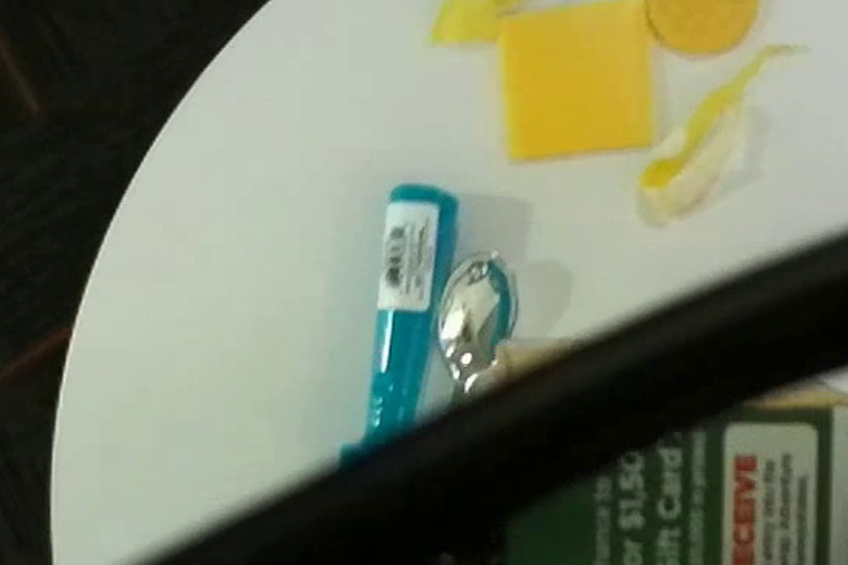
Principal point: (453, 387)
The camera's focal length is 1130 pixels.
Using the camera axes x forward, y left, z up, what are the x, y, z coordinates of the yellow square in centimetres?
=> [49.4, -5.2, 14.7]
